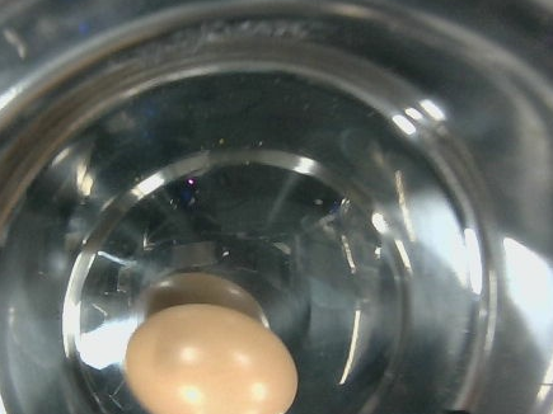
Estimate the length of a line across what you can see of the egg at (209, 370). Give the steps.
True span ≈ 6.0 cm
Endpoints: (126, 350), (295, 392)
Apparent span = sqrt((295 - 126)^2 + (392 - 350)^2) = 174 px
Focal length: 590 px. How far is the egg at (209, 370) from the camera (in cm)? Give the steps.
Distance = focal length * true span / apparent span = 590 * 6.0 / 174 = 20.3 cm
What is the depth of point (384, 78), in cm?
19.2
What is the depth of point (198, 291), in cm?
21.9
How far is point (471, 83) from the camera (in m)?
0.16
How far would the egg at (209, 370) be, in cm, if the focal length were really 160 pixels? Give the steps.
Distance = focal length * true span / apparent span = 160 * 6.0 / 174 = 5.5 cm
